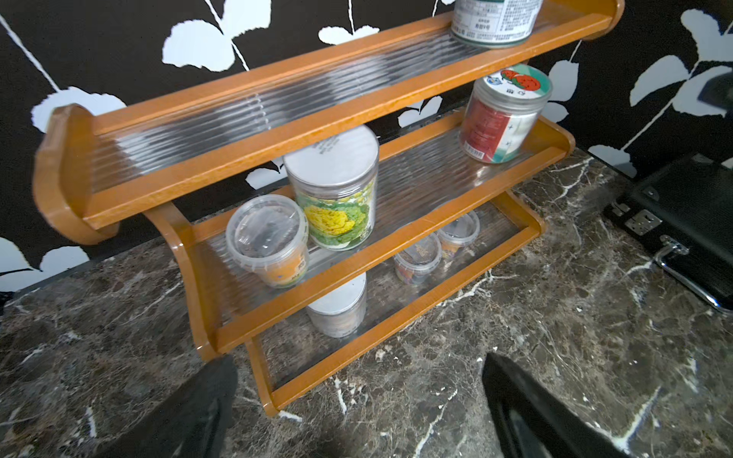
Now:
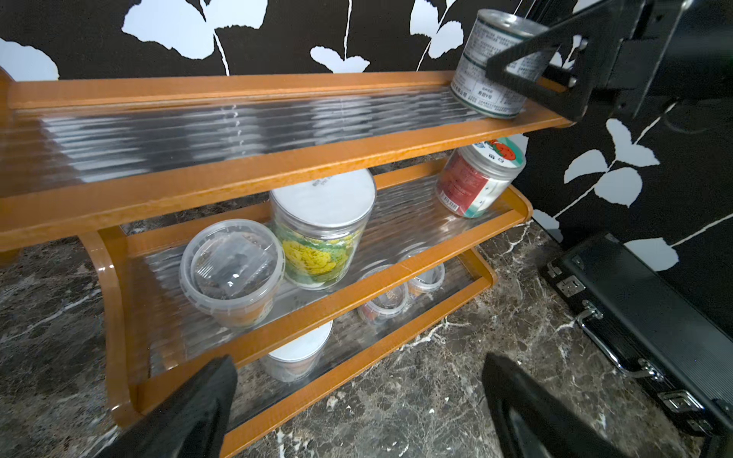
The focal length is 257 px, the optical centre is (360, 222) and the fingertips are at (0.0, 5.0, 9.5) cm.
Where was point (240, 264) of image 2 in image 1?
[271, 231]
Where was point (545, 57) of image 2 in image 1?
out of view
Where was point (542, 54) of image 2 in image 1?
out of view
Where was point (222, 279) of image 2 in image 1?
[258, 244]
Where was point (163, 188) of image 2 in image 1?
[194, 169]
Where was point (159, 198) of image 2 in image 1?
[191, 176]
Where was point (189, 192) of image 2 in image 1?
[211, 168]
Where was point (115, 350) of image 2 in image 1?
[194, 307]
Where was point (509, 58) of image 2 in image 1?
out of view
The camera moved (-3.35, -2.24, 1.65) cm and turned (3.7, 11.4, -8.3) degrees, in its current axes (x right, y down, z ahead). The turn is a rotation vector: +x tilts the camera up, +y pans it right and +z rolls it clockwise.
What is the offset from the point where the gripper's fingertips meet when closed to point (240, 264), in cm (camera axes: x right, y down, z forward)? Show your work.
Match in image 1: (271, 231)
Lens distortion: small
With the camera's turn undone = (271, 231) rotated by (-3.7, -11.4, 8.3) degrees = (207, 231)
Parallax in x = 207 - 240 = -33 px
Pixels from centre = 207 - 360 = -153 px
Depth = (focal length · move right - pixels from centre · move ahead) / parallax = (257 · (-3.35) - (-153) · 1.65) / (-33) = (-860.95 - (-252.45)) / (-33) = -608.5 / (-33) = 18.4 cm
Right of the camera = (x - centre x) · depth / focal length = (240 - 360) · 18.4 / 257 = -8.6 cm
Down from the camera = (y - centre y) · depth / focal length = (264 - 222) · 18.4 / 257 = 3.0 cm
Offset = (right, down, depth) - fingertips = (-8.6, 3.0, 18.4) - (0.0, 5.0, 9.5) = (-8.6, -2.0, 8.9) cm
Between the fingers? no
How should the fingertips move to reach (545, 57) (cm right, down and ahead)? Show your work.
Match in image 1: out of view, so can't triangulate
Depth by eye ≈ 20.7 cm
Right of the camera ≈ 15.0 cm
Down from the camera ≈ -12.5 cm
Offset = (right, down, depth) - fingertips = (15.0, -12.5, 20.7) - (0.0, 5.0, 9.5) = (15.0, -17.5, 11.2) cm
Between the fingers? no
